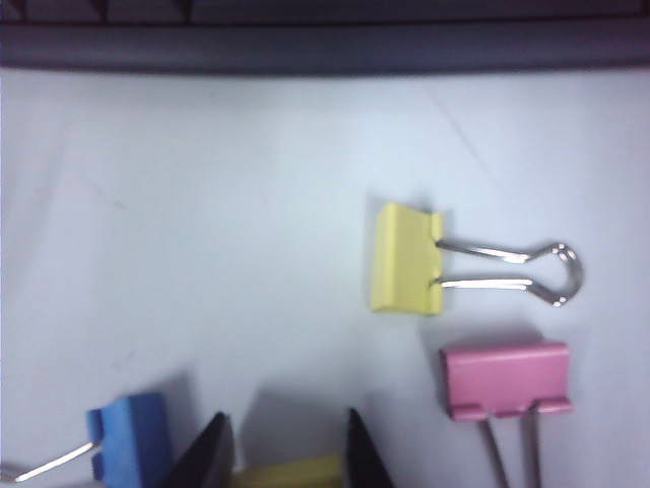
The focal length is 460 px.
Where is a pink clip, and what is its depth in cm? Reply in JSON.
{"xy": [502, 380], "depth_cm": 9.3}
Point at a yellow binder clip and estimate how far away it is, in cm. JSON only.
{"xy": [409, 282], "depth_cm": 10.0}
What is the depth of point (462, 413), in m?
0.093
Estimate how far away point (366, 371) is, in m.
0.103
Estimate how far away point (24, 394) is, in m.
0.109
